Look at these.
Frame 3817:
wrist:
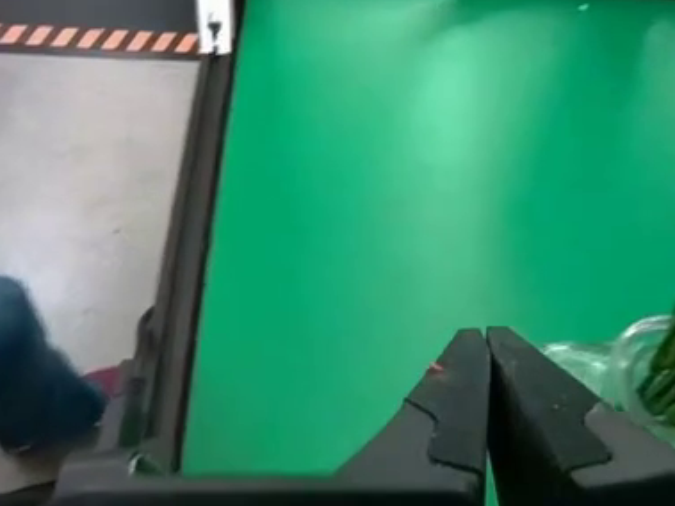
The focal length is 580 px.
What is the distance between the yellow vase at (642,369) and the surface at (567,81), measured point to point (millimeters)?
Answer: 317
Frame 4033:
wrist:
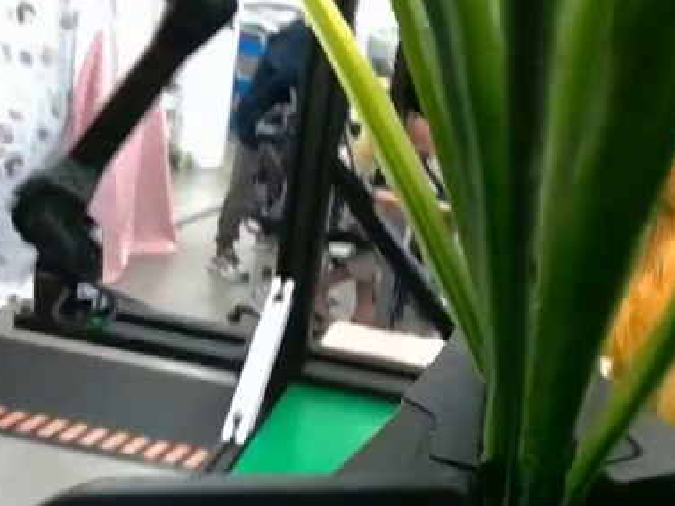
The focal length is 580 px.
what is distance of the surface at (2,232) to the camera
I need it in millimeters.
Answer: 2572
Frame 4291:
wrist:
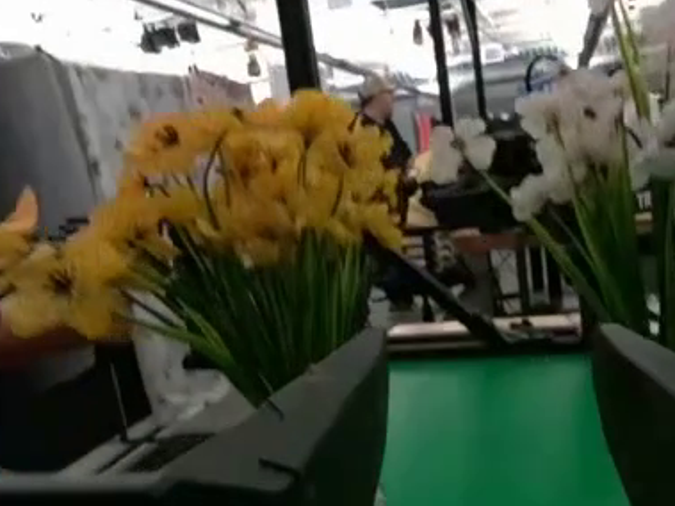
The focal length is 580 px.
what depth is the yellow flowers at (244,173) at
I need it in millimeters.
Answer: 291
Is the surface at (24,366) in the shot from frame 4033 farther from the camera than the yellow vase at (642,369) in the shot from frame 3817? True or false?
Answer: true
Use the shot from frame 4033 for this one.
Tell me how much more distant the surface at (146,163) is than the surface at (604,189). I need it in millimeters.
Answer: 3290
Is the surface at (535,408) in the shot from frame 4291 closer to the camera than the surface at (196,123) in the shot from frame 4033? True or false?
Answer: true
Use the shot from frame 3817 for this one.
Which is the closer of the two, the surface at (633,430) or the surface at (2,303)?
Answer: surface at (633,430)
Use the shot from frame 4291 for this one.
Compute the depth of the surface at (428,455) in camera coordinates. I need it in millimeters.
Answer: 551
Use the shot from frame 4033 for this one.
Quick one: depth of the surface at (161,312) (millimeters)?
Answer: 682
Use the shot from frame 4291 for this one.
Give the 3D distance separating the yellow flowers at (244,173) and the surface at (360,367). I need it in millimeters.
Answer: 216
